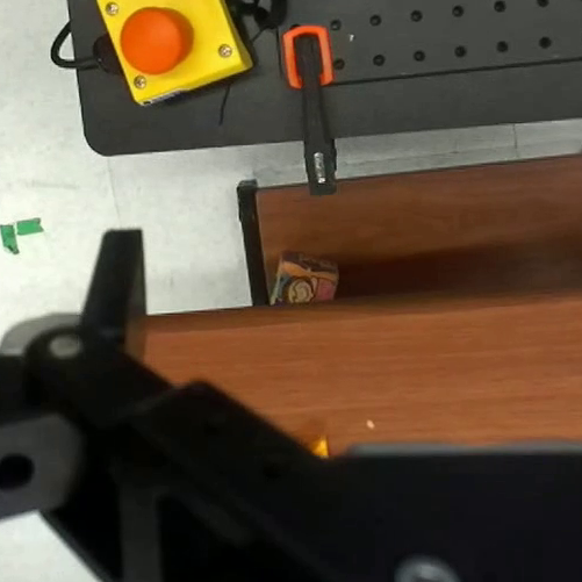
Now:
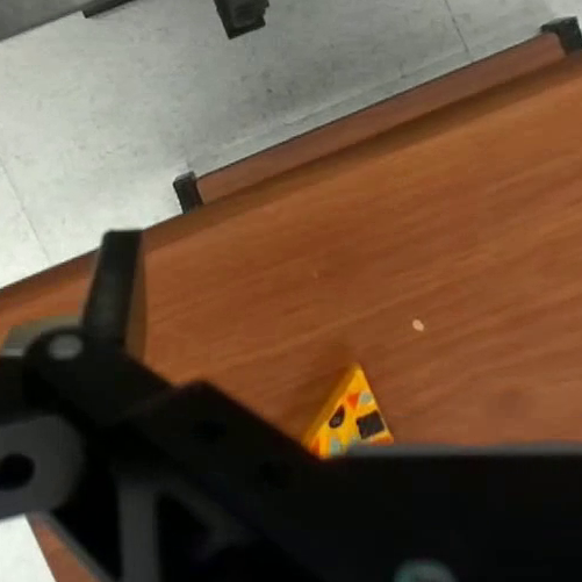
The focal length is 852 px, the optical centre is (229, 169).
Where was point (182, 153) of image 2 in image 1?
[252, 162]
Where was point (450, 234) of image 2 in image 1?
[407, 374]
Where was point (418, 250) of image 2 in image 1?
[384, 378]
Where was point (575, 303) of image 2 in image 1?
[475, 441]
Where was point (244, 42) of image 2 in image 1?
hidden
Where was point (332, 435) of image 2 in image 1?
hidden
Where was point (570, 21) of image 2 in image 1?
out of view
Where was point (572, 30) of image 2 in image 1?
out of view
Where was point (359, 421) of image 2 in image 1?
hidden
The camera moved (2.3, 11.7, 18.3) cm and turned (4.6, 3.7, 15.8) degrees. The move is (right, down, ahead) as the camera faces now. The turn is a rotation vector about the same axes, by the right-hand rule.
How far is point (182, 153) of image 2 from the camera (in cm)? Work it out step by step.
In image 1: (252, 162)
Lens distortion: small
With the camera's turn undone = (252, 162) rotated by (-4.6, -3.7, -15.8) degrees = (204, 231)
Disparity in y = 231 - 153 = 78 px
Pixels from centre = 231 - 169 = 62 px
Depth = (focal length * move down - pixels from centre * move ahead) / disparity = (852 * 11.7 - 62 * 18.3) / 78 = (9968.4 - 1134.6) / 78 = 8833.8 / 78 = 113.3 cm
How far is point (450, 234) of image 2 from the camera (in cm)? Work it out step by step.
In image 1: (407, 374)
Lens distortion: small
With the camera's turn undone = (407, 374) rotated by (-4.6, -3.7, -15.8) degrees = (413, 394)
Disparity in y = 394 - 234 = 160 px
Pixels from centre = 394 - 169 = 225 px
Depth = (focal length * move down - pixels from centre * move ahead) / disparity = (852 * 11.7 - 225 * 18.3) / 160 = (9968.4 - 4117.5) / 160 = 5850.9 / 160 = 36.6 cm
